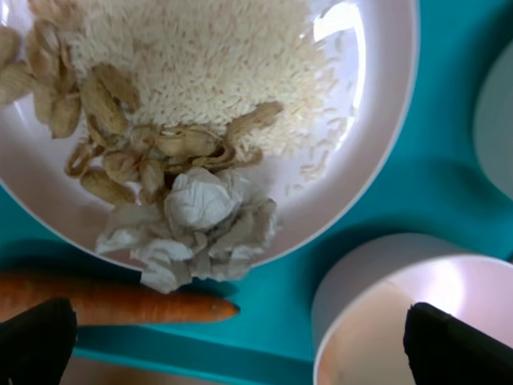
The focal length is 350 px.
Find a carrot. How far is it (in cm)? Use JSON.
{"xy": [110, 303], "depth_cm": 17.3}
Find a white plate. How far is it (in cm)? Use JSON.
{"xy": [364, 27], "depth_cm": 15.0}
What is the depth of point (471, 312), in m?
0.20
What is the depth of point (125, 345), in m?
0.19
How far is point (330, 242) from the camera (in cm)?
19.6
